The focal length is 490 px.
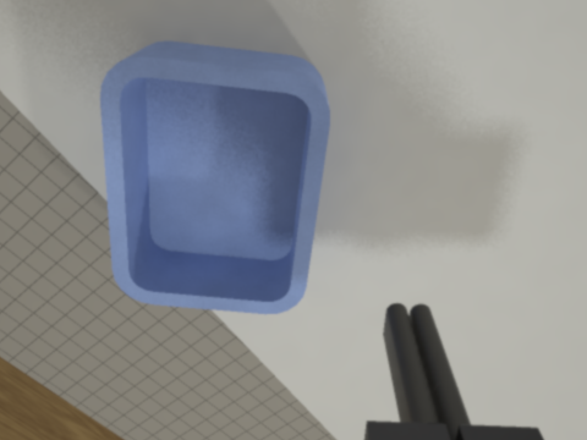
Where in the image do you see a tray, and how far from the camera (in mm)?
(213, 175), 218 mm

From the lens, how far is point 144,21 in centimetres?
19.0

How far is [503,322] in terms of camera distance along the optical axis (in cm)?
25.9

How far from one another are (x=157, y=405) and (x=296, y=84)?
21.4cm

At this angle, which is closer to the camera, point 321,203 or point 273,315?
point 321,203

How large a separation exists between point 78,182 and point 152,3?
3.42 inches

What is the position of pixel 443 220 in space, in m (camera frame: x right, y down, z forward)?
(0.071, 0.000, 0.231)

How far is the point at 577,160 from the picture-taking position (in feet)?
0.707

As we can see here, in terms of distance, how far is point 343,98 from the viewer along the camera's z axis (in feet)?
0.668

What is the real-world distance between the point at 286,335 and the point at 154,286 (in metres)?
0.084

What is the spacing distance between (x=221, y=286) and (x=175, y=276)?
2.1 centimetres

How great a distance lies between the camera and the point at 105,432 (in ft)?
2.293

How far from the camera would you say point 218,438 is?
11.97 inches

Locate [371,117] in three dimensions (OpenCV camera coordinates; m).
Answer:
(0.033, -0.043, 0.207)

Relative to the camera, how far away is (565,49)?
19.3 cm

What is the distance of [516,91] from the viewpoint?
7.92 inches

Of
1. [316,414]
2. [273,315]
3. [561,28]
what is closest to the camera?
[561,28]
